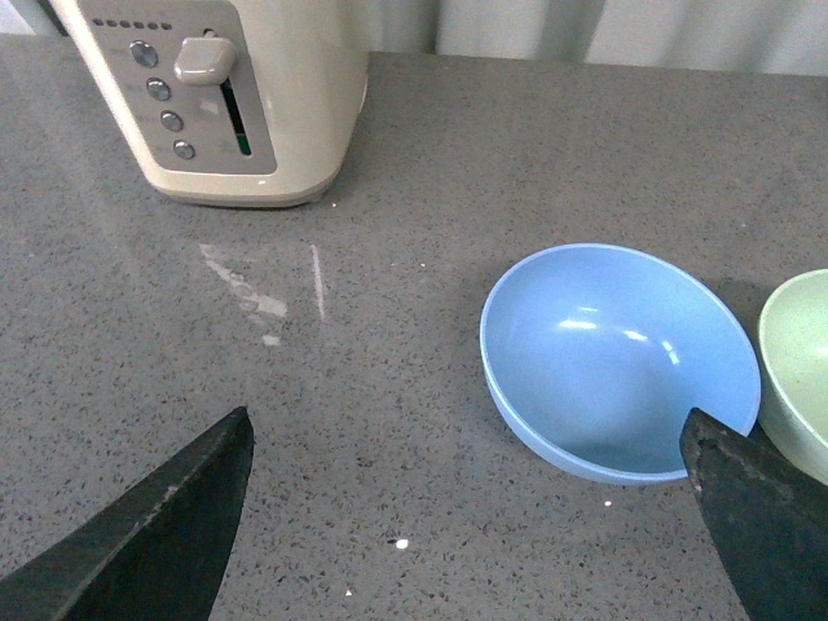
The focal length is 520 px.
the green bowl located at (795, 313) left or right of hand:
Right.
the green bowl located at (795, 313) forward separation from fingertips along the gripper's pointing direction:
16.4 cm.
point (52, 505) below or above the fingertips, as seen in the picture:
Below.
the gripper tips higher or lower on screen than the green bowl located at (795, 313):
Lower.
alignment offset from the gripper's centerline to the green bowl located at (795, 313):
Right 19.8 cm; down 6.7 cm.
